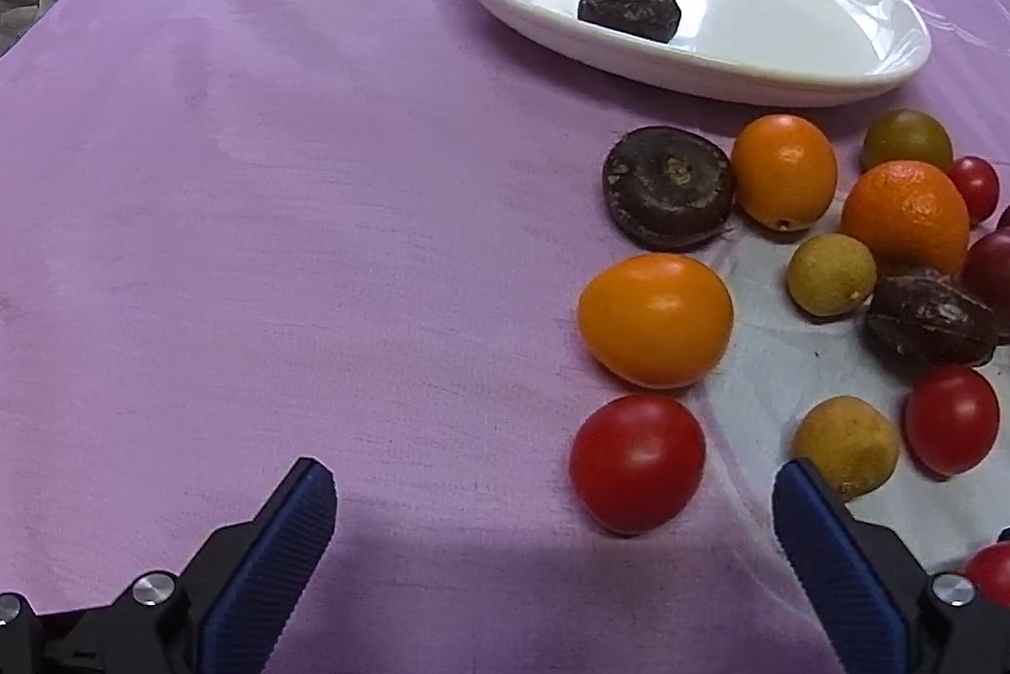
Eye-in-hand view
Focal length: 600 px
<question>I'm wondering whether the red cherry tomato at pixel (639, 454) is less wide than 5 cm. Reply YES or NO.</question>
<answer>YES</answer>
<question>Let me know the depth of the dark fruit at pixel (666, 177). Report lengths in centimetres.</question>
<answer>17.9</answer>
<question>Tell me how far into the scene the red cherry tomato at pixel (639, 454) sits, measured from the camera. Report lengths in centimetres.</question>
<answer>12.0</answer>
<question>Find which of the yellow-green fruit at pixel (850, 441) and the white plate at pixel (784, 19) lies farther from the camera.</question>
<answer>white plate</answer>
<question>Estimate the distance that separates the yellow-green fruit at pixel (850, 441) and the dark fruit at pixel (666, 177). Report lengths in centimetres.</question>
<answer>9.6</answer>
